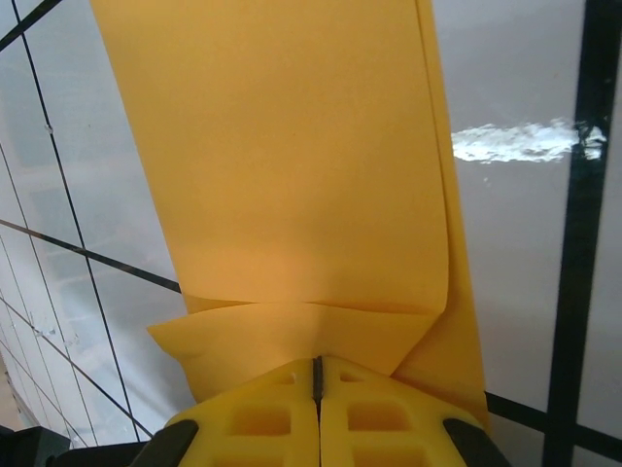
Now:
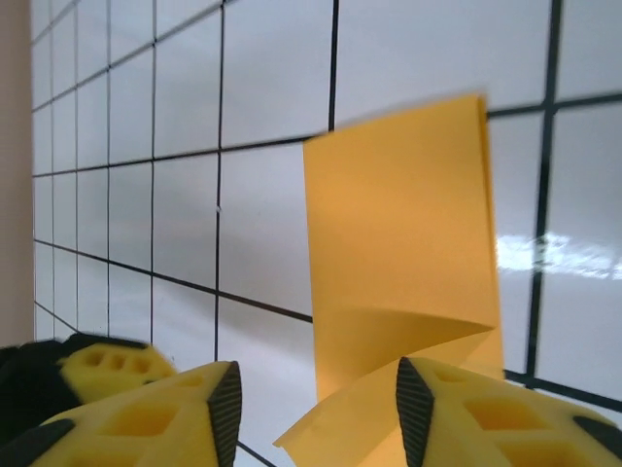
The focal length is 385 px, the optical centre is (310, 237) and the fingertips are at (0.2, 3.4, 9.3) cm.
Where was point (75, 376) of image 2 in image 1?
out of view
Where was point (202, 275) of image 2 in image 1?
[61, 228]
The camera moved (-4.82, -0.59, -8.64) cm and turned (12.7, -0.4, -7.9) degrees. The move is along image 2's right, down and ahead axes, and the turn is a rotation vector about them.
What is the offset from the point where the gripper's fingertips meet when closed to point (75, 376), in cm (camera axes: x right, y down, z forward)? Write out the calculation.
Same point in image 1: out of view, so can't triangulate
Depth by eye ≈ 17.9 cm
Right of the camera ≈ -11.1 cm
Down from the camera ≈ 6.5 cm
From the fingertips = (right, down, depth) − fingertips = (-11.1, 6.5, 17.9) − (0.2, 3.4, 9.3) = (-11.3, 3.1, 8.6) cm
Between the fingers? no
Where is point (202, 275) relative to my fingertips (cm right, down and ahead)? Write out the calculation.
Same point in image 1: (61, 228)
Lens distortion: small
With the camera's turn undone = (61, 228) rotated by (-12.7, 0.4, 7.9) degrees = (60, 279)
Disparity in x = 60 − 202 = -142 px
Pixels from centre = 60 − 310 = -250 px
Depth = (focal length × move right − pixels from centre × move ahead) ÷ disparity = (385 × (-4.82) − (-250) × (-8.64)) ÷ (-142) = (-1855.7 − 2160) ÷ (-142) = -4015.7 ÷ (-142) = 28.3 cm
Right of the camera = (x − centre x) × depth ÷ focal length = (202 − 310) × 28.3 ÷ 385 = -7.9 cm
Down from the camera = (y − centre y) × depth ÷ focal length = (275 − 237) × 28.3 ÷ 385 = 2.8 cm
From the fingertips = (right, down, depth) − fingertips = (-7.9, 2.8, 28.3) − (0.2, 3.4, 9.3) = (-8.1, -0.6, 19.0) cm
Between the fingers? no
